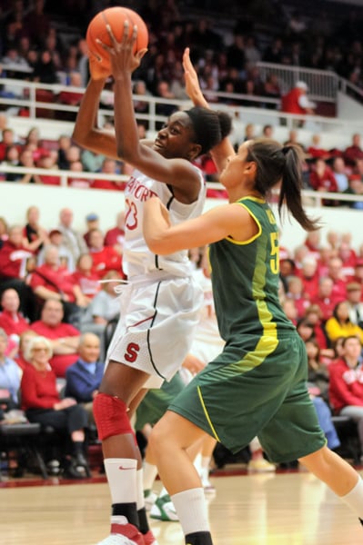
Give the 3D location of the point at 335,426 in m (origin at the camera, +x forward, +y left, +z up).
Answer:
(9.82, -1.57, -1.58)

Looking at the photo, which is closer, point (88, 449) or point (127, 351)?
point (127, 351)

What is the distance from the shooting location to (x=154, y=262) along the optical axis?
441 cm

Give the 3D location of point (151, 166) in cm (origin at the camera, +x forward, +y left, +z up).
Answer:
(402, 13, 44)

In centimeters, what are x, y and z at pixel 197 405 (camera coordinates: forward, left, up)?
(371, -6, -51)

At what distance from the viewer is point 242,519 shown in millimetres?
5695

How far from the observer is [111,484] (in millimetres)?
4098

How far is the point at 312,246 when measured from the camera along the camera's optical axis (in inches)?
527

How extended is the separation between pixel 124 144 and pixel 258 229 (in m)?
0.65

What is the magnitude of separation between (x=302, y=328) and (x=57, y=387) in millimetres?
2771

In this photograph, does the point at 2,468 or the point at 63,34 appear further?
the point at 63,34

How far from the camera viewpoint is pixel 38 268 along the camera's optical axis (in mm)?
10164

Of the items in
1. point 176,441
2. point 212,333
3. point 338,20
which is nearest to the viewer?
point 176,441

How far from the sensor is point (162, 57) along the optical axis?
56.7 feet

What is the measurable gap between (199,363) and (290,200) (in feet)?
8.66

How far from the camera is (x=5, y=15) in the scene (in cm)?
1725

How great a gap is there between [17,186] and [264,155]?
850 cm

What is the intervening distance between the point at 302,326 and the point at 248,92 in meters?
9.39

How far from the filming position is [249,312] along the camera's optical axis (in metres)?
3.90

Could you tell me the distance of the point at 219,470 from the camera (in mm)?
9164

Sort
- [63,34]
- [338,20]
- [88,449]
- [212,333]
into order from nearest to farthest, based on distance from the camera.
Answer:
[212,333]
[88,449]
[63,34]
[338,20]

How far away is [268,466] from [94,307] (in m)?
2.39
